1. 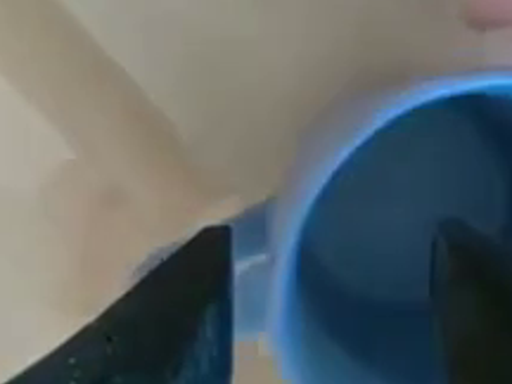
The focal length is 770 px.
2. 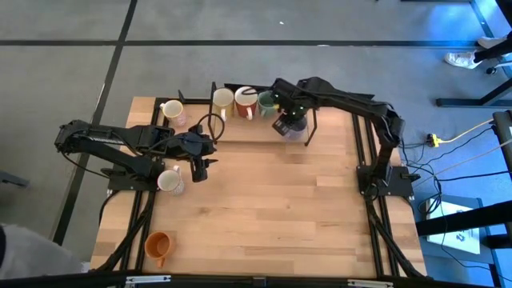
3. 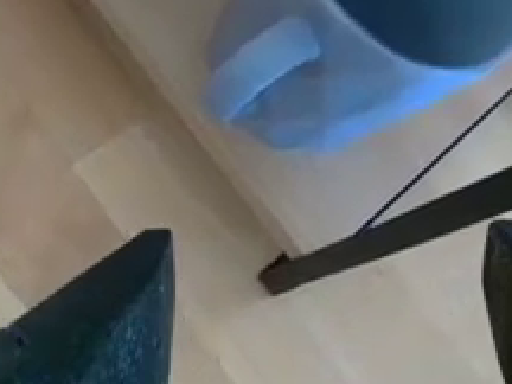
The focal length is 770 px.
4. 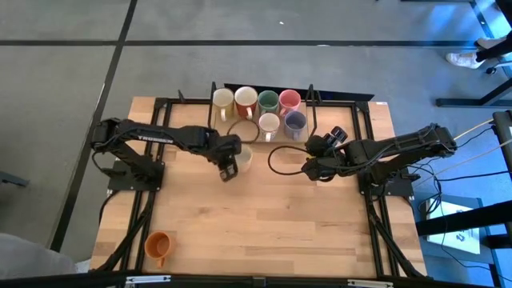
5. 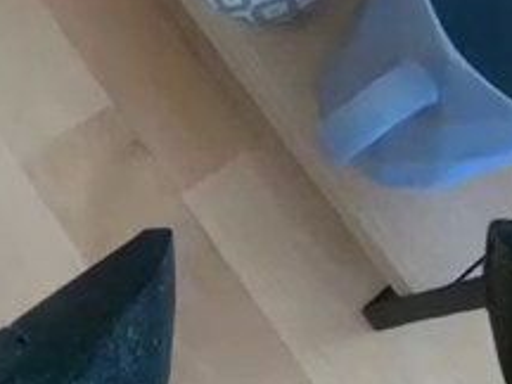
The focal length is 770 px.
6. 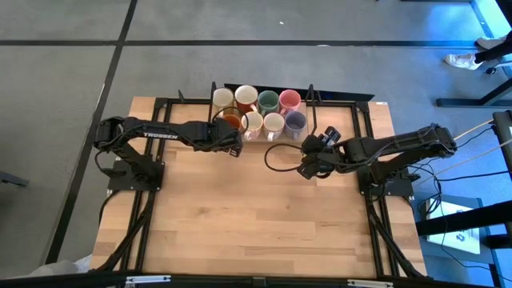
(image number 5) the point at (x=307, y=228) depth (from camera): 33.8 cm
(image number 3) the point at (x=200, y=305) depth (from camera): 32.0 cm
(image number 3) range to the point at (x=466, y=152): 39.3 cm
